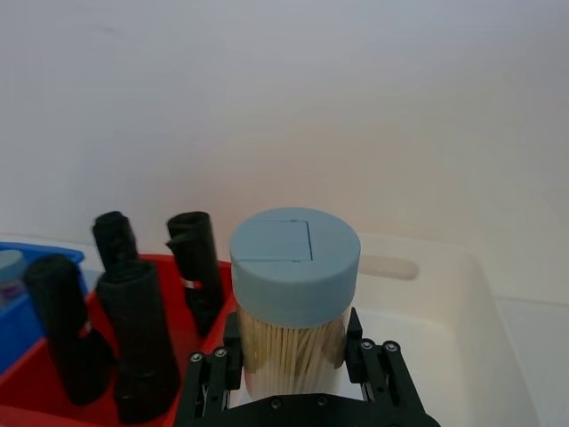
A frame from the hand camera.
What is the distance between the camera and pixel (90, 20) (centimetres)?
45.1 centimetres
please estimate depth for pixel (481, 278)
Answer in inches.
14.1 inches
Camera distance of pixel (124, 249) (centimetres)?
39.1 centimetres
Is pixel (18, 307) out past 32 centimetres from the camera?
Yes
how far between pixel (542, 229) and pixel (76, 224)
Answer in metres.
0.727 metres
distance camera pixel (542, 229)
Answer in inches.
17.3 inches
